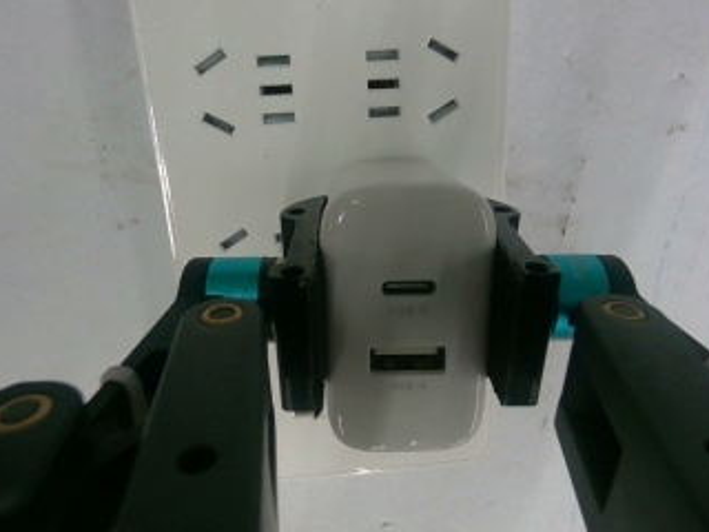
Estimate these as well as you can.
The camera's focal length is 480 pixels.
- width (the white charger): 3.1 centimeters
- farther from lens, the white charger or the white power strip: the white power strip
